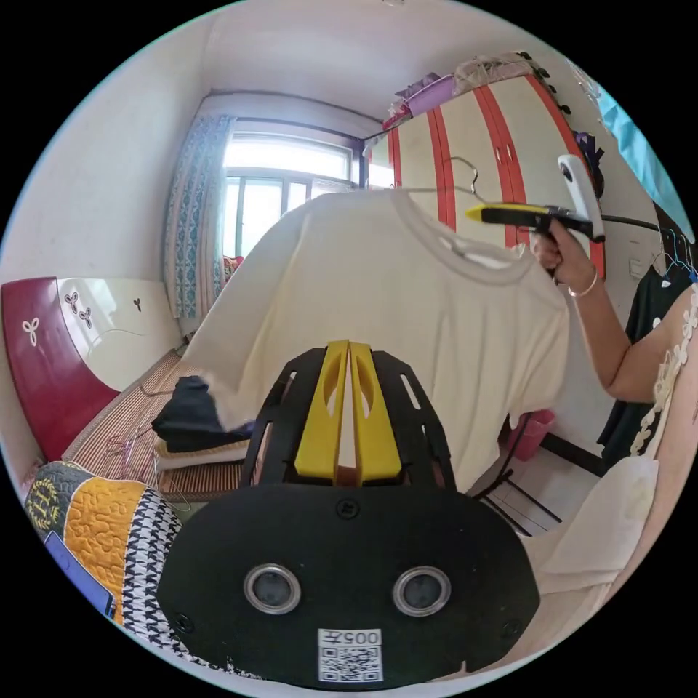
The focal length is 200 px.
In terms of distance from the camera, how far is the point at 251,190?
80.40 inches

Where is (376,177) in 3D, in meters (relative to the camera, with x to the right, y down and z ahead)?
(0.321, -2.172, 1.967)

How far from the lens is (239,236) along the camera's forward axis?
7.135 ft

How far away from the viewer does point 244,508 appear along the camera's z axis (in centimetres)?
4.3

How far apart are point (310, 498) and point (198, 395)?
799mm

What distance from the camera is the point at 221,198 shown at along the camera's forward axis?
1.663 meters

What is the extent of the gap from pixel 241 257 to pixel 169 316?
1085mm

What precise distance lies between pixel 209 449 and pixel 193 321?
81.38 inches

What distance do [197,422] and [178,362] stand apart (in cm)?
147.7

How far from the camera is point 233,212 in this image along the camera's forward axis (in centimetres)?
202.3

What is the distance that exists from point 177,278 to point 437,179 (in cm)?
273.0

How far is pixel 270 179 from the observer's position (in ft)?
6.775

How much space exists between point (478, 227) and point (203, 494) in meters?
2.095

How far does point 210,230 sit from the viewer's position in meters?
1.682

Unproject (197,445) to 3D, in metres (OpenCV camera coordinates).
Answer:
(-0.460, 0.275, 0.474)

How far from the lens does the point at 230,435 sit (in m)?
0.503

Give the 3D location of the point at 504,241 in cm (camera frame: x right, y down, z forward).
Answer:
(104.3, -76.0, 103.0)

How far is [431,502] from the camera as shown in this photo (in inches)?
1.83
